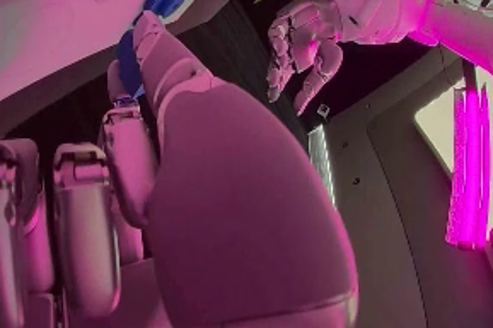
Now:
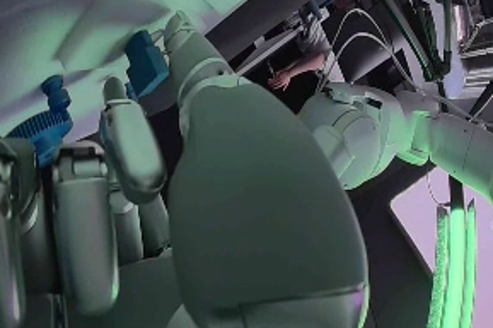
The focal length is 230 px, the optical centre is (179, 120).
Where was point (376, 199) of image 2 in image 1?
[402, 111]
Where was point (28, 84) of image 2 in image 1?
out of view
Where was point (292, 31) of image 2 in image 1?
out of view
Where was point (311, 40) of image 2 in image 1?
out of view
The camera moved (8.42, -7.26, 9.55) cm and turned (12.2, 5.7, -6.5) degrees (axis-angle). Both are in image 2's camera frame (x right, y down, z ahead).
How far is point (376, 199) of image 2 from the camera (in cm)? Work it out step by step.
Match in image 1: (402, 111)
Lens distortion: too large to triangulate
Depth by eye ≈ 175.3 cm
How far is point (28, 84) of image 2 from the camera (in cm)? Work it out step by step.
Match in image 1: out of view, so can't triangulate
Depth by eye ≈ 10.7 cm
